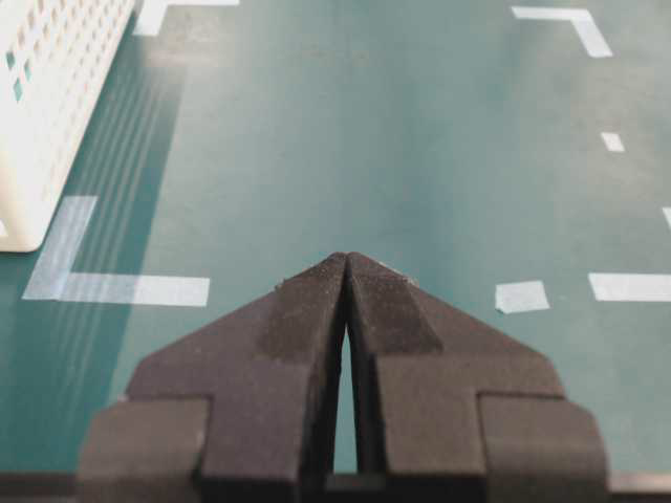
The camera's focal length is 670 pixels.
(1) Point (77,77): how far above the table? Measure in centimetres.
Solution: about 4.0 cm
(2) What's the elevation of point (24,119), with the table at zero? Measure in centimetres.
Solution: about 7.2 cm
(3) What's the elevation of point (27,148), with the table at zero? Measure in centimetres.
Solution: about 5.8 cm
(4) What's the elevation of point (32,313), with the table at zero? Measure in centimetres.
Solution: about 0.0 cm
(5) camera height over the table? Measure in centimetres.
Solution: about 26.1 cm
